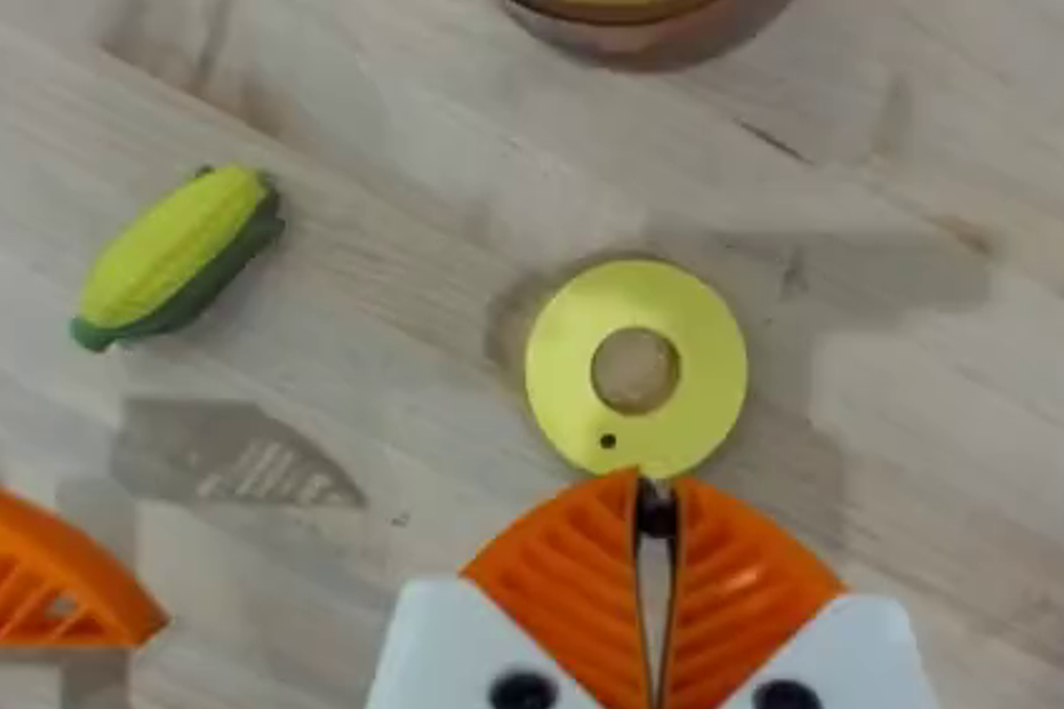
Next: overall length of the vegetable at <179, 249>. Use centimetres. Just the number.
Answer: 9.5
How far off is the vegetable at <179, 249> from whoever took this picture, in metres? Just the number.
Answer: 0.337
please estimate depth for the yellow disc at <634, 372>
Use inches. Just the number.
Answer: 14.7
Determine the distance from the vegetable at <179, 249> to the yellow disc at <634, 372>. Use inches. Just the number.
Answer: 7.0
